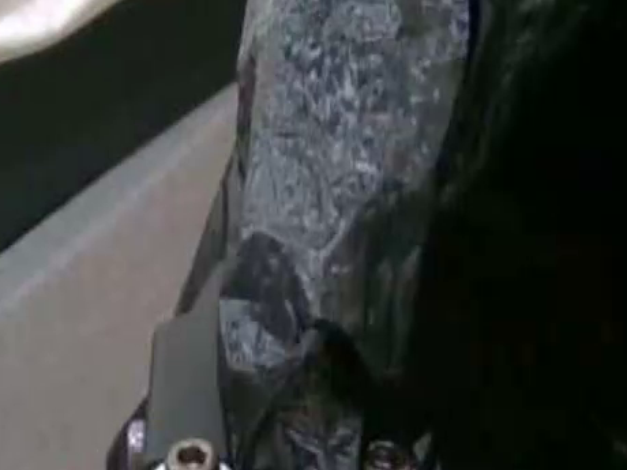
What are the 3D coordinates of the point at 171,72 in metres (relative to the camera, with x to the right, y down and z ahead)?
(-0.133, -0.113, 0.617)

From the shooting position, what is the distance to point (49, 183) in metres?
0.499

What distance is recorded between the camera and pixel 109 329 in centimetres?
53.7

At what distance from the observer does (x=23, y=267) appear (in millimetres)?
466

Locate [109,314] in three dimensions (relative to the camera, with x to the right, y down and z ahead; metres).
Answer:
(-0.169, 0.049, 0.536)

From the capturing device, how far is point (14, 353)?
1.475ft

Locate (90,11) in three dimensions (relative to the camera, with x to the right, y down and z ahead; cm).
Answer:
(-15.8, -11.9, 46.3)

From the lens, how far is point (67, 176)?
1.692ft

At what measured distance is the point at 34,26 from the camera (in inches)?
16.46

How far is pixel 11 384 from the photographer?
450 mm

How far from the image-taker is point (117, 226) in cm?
54.2

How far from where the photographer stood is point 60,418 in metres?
0.495
